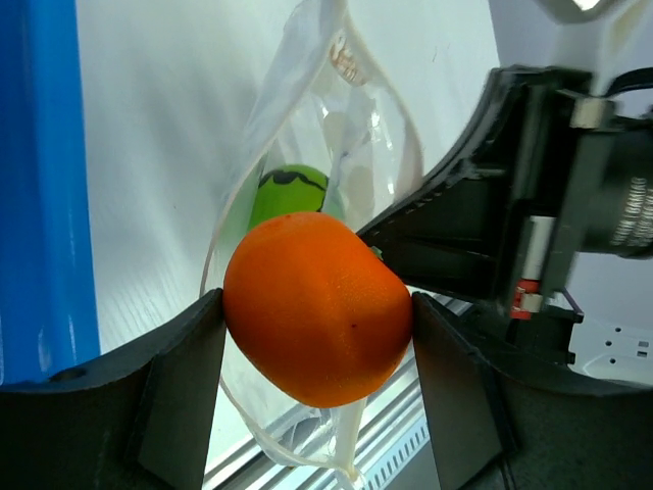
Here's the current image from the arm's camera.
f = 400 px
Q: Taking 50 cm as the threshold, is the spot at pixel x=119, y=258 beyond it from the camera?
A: No
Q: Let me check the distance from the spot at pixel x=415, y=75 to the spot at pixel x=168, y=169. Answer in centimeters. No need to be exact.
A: 34 cm
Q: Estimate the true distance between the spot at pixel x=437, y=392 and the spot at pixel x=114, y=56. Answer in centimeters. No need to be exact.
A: 31 cm
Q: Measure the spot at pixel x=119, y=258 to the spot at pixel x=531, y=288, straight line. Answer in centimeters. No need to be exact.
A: 27 cm
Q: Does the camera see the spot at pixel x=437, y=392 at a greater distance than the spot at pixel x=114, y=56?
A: No
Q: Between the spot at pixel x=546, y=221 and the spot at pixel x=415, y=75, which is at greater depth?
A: The spot at pixel x=415, y=75
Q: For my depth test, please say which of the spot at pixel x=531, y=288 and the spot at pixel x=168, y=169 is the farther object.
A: The spot at pixel x=168, y=169
